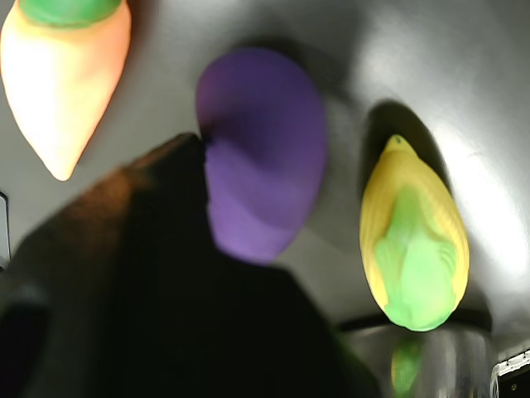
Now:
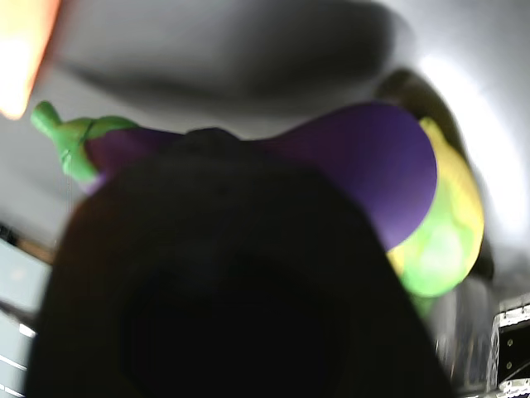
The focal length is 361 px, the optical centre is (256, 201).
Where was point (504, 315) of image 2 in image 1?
[506, 363]
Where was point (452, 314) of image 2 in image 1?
[451, 363]
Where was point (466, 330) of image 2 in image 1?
[465, 376]
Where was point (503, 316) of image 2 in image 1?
[504, 364]
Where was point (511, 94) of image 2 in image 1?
[489, 162]
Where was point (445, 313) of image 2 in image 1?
[444, 363]
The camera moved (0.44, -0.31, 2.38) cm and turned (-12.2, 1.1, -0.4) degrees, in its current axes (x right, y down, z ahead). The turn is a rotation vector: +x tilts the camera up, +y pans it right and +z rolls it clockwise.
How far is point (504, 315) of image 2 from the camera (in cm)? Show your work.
In image 1: (506, 363)
Lens distortion: too large to triangulate
Depth ≈ 31.1 cm
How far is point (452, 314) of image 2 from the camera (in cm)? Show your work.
In image 1: (451, 363)
Lens distortion: too large to triangulate
Depth ≈ 18.6 cm
